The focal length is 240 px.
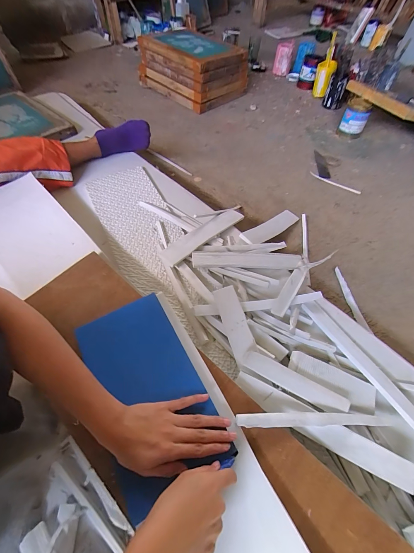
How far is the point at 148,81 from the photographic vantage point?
1347mm

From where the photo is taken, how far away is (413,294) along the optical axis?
27.14 inches

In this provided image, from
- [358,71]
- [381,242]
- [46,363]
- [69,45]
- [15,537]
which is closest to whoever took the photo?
[46,363]

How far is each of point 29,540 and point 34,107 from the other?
1.345 metres

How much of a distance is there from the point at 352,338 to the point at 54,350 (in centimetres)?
53.6

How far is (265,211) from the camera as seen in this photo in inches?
33.60

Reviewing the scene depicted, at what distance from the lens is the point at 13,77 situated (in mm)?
1256

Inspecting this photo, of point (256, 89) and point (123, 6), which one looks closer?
point (256, 89)

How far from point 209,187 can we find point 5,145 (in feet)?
2.043

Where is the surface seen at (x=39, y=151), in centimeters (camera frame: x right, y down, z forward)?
(-49.3, -36.8, 71.5)

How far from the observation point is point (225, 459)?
0.324 metres

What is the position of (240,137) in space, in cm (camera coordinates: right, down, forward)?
(15.9, -65.3, 114.5)

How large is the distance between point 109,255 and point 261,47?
1.998 metres

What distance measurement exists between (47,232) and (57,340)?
17.22 inches

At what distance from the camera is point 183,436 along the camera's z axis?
32.8cm

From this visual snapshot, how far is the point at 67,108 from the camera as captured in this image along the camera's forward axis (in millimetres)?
1097

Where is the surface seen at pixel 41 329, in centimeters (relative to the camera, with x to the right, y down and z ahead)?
(-19.3, 6.2, 28.3)

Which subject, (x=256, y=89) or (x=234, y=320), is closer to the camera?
(x=234, y=320)

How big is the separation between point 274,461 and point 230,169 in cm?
93.8

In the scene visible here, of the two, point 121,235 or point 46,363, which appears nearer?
point 46,363

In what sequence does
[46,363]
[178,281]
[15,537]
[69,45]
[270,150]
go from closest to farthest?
[46,363] → [15,537] → [178,281] → [270,150] → [69,45]

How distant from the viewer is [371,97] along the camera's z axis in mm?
1100

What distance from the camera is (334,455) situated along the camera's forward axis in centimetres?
38.9
